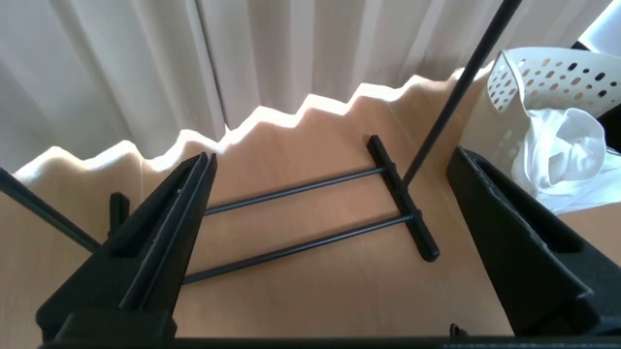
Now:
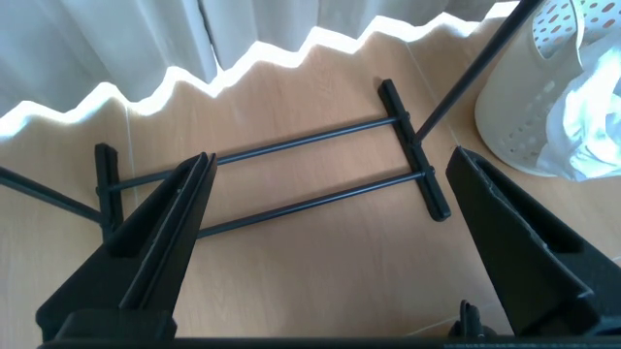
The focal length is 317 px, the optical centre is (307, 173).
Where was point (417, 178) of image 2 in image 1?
[406, 221]
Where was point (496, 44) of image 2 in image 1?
[455, 99]
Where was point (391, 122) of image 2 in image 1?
[379, 172]
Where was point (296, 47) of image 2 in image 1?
[293, 110]
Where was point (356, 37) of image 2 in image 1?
[346, 101]
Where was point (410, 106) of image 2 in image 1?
[396, 157]
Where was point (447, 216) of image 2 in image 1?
[437, 255]
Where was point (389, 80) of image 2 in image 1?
[376, 136]
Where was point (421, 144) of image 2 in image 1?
[408, 190]
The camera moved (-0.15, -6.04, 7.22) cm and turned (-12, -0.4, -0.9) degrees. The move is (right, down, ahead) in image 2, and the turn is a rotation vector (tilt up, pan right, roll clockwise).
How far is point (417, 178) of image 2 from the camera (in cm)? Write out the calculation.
Same point in image 1: (406, 221)
Lens distortion: small
With the camera's turn undone = (406, 221) rotated by (12, 0.4, 0.9) degrees = (407, 156)
Shift in y = 156 - 178 = -22 px
Pixels from centre = 156 - 173 = -17 px
Depth = (focal length · move down - pixels from centre · move ahead) / shift = (317 · (-6.04) - (-17) · 7.22) / (-22) = (-1914.68 - (-122.74)) / (-22) = -1791.94 / (-22) = 81.5 cm
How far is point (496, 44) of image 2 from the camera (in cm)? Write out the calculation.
Same point in image 1: (455, 99)
Lens distortion: small
With the camera's turn undone = (455, 99) rotated by (12, 0.4, 0.9) degrees = (471, 26)
Shift in x = 471 - 496 = -25 px
Pixels from centre = 471 - 307 = 164 px
Depth = (focal length · move right - pixels from centre · move ahead) / shift = (317 · (-0.15) - 164 · 7.22) / (-25) = (-47.55 - 1184.08) / (-25) = -1231.63 / (-25) = 49.3 cm
